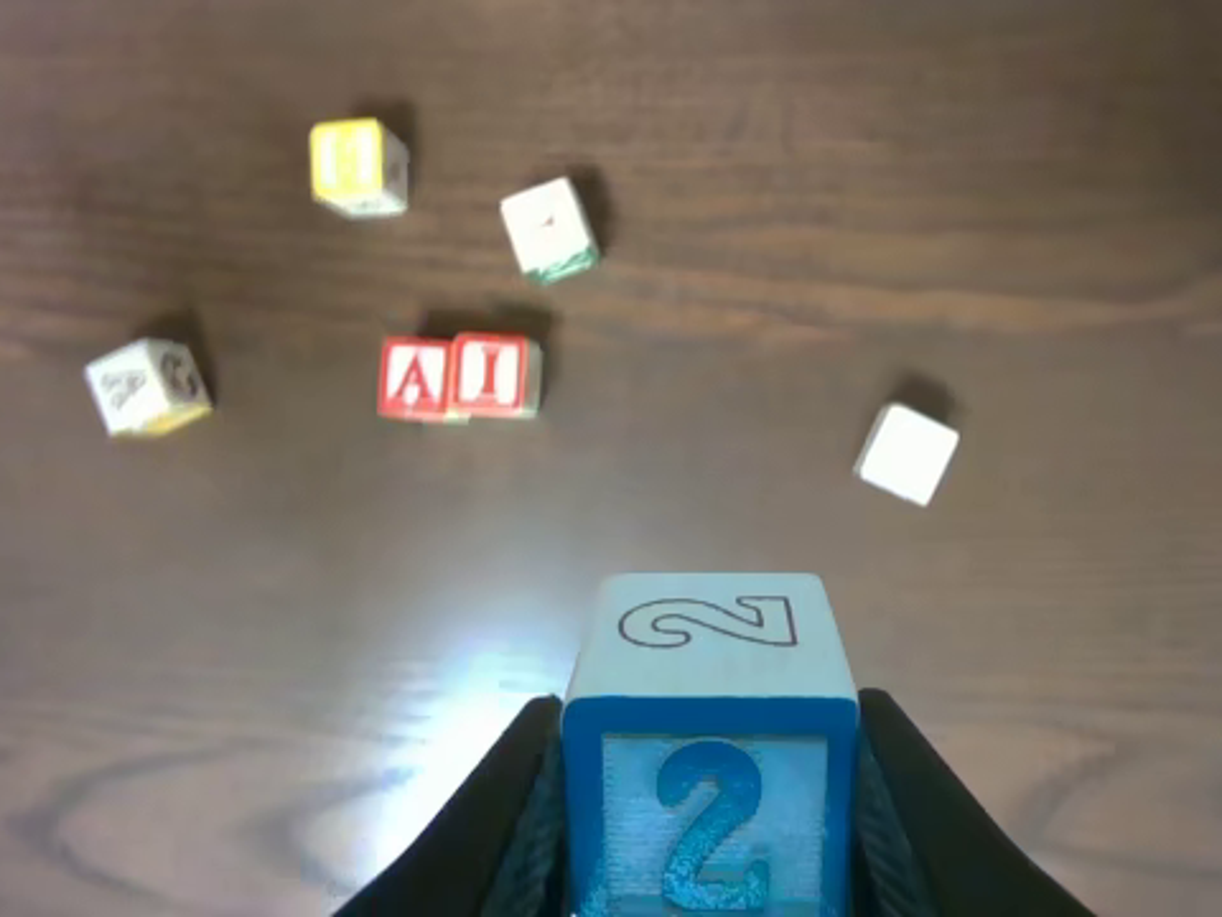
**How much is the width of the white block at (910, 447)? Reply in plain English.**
The white block at (910, 447) is roughly 3.2cm across.

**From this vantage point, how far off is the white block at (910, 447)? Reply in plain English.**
The camera is separated from the white block at (910, 447) by 32.9cm.

